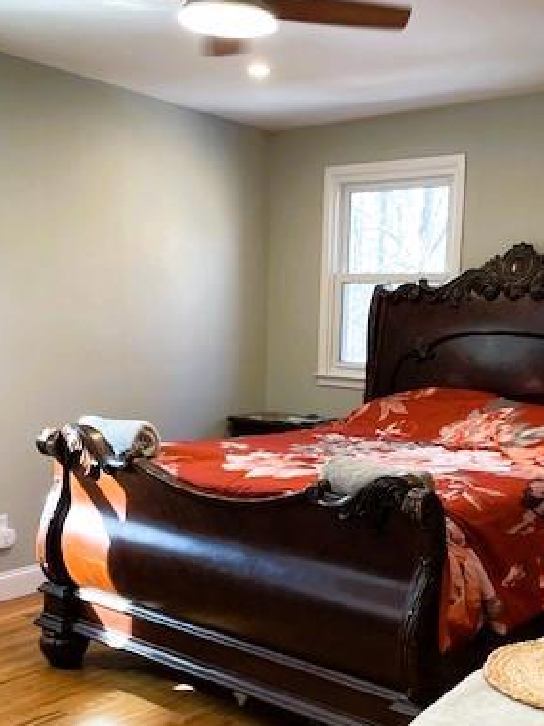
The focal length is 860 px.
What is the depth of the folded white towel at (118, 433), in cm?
312.9
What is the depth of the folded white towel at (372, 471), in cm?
251.4
